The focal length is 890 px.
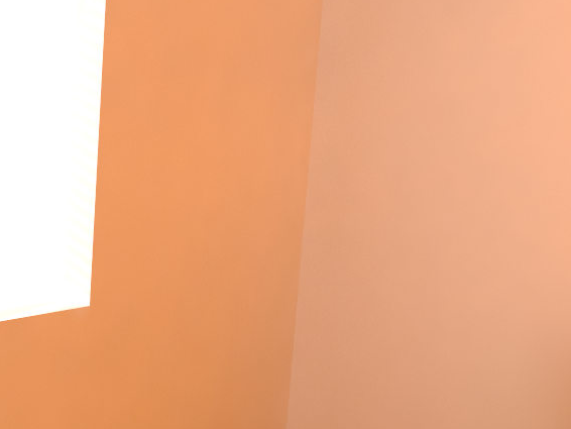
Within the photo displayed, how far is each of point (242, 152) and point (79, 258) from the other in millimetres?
761

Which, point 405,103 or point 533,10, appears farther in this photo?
point 405,103

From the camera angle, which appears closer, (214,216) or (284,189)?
(214,216)

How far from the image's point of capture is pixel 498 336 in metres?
3.01

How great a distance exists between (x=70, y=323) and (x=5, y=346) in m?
0.22

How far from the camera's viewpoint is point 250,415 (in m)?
3.21

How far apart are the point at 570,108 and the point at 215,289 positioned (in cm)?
126

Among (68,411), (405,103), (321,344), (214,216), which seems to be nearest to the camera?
(68,411)

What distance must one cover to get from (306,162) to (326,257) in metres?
0.36

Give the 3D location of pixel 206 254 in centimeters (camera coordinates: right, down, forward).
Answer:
(-26, 13, 286)

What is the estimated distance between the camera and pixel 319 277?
3352 mm

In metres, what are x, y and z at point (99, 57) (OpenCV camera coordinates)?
(-0.49, -0.42, 2.37)

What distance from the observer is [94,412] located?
2485mm

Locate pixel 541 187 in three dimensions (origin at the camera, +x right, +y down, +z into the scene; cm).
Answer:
(81, -9, 292)

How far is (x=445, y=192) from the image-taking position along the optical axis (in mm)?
3089

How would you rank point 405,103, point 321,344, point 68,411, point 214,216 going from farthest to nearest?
1. point 321,344
2. point 405,103
3. point 214,216
4. point 68,411

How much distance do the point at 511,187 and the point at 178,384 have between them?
1.25m

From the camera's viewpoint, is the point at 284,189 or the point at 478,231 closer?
the point at 478,231

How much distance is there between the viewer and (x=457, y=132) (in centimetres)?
306

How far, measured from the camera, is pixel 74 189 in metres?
2.43

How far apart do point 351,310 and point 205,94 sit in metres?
1.02

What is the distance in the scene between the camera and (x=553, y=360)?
292 centimetres

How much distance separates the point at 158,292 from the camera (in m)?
2.68
